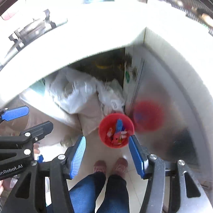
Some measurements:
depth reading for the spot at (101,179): 52.3 centimeters
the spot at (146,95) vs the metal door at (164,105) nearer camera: the metal door at (164,105)
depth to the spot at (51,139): 87.3 centimeters
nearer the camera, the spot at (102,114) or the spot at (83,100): the spot at (83,100)
